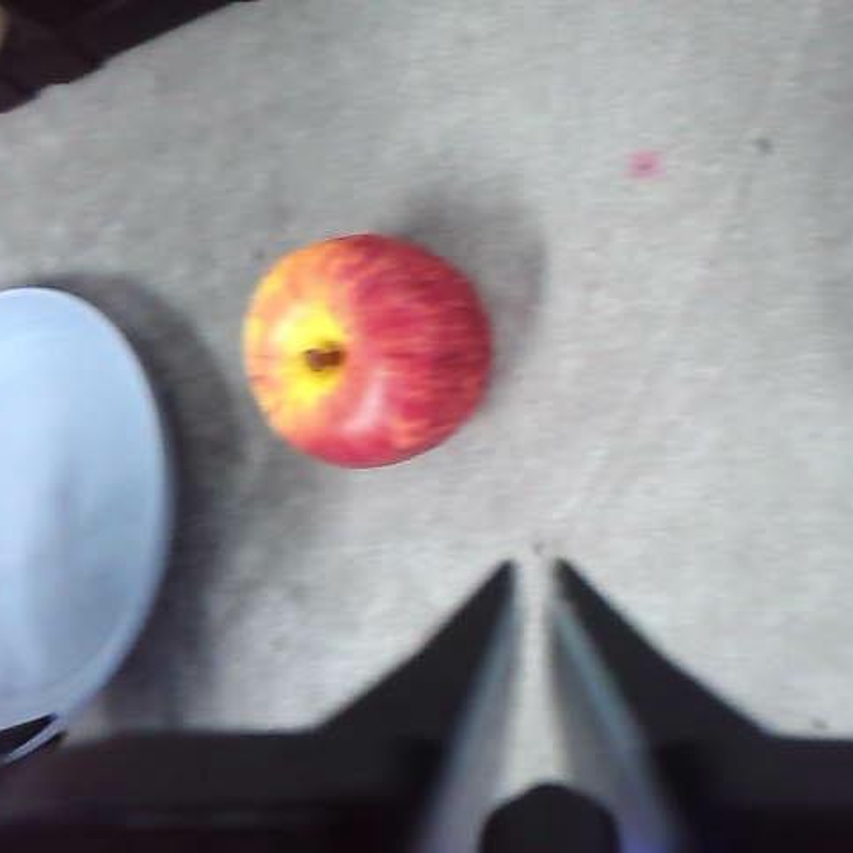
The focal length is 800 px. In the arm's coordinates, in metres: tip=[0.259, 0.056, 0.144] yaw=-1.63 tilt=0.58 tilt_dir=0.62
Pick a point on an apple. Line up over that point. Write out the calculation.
Apple: at (368, 342)
Going straight down, the gripper lands at: (696, 533)
Offset right in the image ≈ -0.080 m
Offset up in the image ≈ 0.055 m
Image right, in the arm's axes = (cos(yaw), sin(yaw)) = (cos(-1.63), sin(-1.63)) = (-0.059, -0.998)
Image up, in the arm's axes = (-sin(yaw), cos(yaw)) = (0.998, -0.059)
Move = offset right × image right + offset up × image up = -0.080 × (-0.059, -0.998) + 0.055 × (0.998, -0.059) = (0.060, 0.077) m
New position = tip + move = (0.259, 0.056) + (0.060, 0.077) = (0.319, 0.133) m
Length of the move = √(0.060² + 0.077²) = 0.098 m
Already lined up (within 0.02 m)? 0.098 ≥ 0.02, so no
